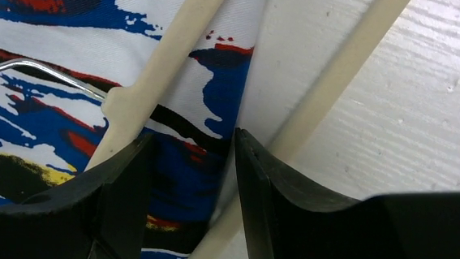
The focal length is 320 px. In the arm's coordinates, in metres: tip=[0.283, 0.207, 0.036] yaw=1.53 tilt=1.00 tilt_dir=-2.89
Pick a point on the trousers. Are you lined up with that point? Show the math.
Trousers: pixel (42, 47)
Where the gripper would land if it went straight down: (194, 138)
Offset right in the image ~ -0.082 m
Offset up in the image ~ 0.048 m
Image right, in the arm's axes = (cos(yaw), sin(yaw)) = (cos(1.53), sin(1.53)) = (0.041, 0.999)
Image up, in the arm's axes = (-sin(yaw), cos(yaw)) = (-0.999, 0.041)
Move = offset right * image right + offset up * image up = -0.082 * (0.041, 0.999) + 0.048 * (-0.999, 0.041) = (-0.051, -0.080) m
Goal = tip + move = (0.283, 0.207) + (-0.051, -0.080) = (0.232, 0.127) m
Distance to move = sqrt((-0.051)**2 + (-0.080)**2) = 0.095 m
Lined up (within 0.02 m)? 0.095 >= 0.02, so no
